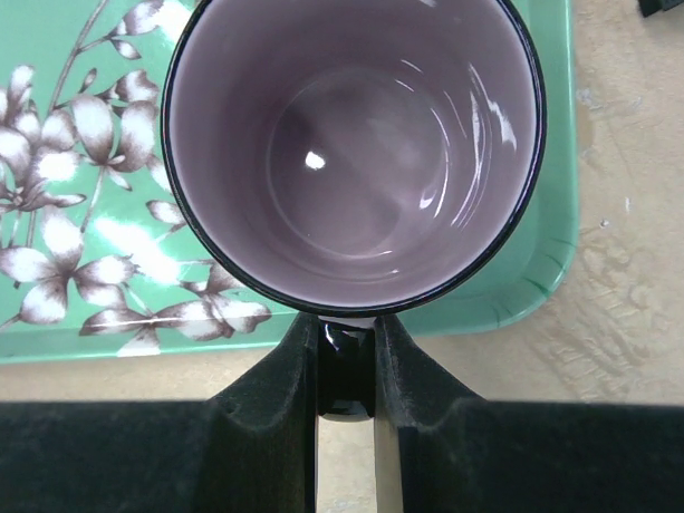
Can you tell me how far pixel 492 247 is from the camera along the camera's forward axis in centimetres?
11.1

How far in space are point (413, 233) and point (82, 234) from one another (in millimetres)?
163

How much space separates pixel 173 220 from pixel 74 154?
0.054 metres

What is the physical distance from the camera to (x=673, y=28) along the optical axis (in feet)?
0.673

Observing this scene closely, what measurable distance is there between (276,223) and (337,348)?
0.042 metres

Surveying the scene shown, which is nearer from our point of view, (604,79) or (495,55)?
(495,55)

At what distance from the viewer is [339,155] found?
15.0cm

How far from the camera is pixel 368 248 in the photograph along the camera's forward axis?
150mm

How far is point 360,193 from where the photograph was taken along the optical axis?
0.494ft

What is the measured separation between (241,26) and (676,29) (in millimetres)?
194

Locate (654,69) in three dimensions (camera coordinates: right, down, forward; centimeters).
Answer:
(13.6, -8.1, 20.7)

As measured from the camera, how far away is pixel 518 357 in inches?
8.77

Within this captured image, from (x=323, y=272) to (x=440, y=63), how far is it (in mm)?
66

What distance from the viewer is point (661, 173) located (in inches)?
8.31

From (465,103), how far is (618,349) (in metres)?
0.154

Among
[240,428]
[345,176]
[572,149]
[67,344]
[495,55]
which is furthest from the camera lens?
[67,344]

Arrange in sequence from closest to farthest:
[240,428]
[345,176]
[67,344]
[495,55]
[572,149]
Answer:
[240,428]
[495,55]
[345,176]
[572,149]
[67,344]

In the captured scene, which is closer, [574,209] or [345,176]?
[345,176]

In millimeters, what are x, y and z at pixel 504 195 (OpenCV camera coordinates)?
(39, -15, 116)

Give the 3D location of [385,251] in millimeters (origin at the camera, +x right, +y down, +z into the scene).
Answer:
(13, -1, 149)

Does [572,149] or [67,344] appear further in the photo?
[67,344]

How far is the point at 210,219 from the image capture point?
11.8 centimetres

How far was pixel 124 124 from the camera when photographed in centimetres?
22.0
